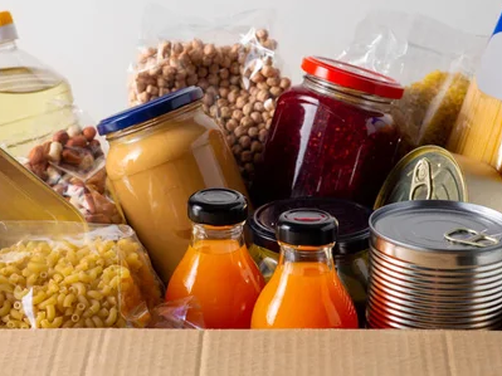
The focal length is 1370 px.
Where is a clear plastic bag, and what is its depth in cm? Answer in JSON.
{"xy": [44, 277], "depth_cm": 86.6}
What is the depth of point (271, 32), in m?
1.098
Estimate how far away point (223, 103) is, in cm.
106.6
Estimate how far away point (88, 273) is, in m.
0.867
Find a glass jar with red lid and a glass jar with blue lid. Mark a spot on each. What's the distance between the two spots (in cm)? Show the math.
Glass jar with red lid: pixel (331, 136), depth: about 97.6 cm
Glass jar with blue lid: pixel (166, 170), depth: about 93.7 cm
Difference across the image: about 11.8 cm
Depth difference = 97.6 - 93.7 = 3.9 cm
Straight-line distance = sqrt(difference across the image^2 + depth difference^2) = sqrt(11.8^2 + 3.9^2) = 12.4 cm
